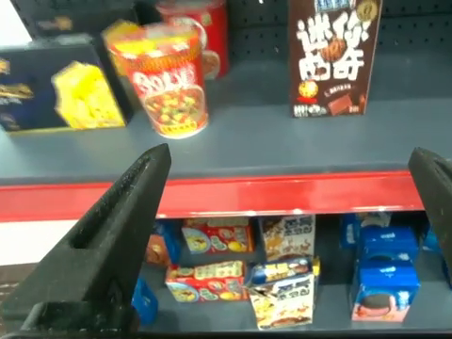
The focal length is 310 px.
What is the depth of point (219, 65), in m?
0.47
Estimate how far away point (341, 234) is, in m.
0.73
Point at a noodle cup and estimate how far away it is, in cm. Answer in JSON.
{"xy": [168, 76], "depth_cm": 30.5}
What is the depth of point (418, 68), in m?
0.47
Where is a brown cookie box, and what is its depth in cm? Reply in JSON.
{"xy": [334, 56], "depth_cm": 32.7}
